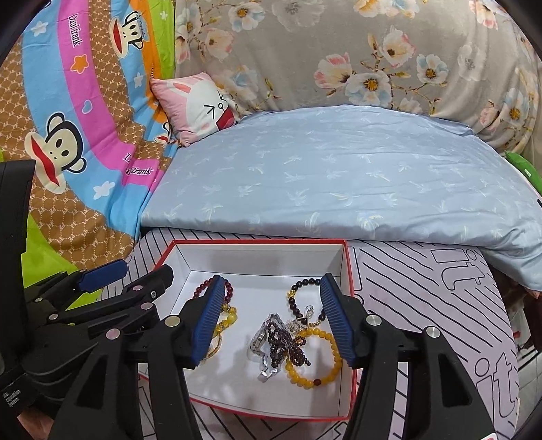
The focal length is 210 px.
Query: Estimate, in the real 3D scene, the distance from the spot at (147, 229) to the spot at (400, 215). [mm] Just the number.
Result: 500
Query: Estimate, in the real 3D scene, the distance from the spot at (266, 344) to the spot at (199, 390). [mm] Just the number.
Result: 93
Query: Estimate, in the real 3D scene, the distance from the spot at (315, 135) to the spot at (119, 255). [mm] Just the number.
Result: 641
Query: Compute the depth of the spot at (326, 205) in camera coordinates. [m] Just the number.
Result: 0.330
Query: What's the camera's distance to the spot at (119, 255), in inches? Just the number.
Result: 14.3
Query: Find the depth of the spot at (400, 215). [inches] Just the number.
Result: 11.1
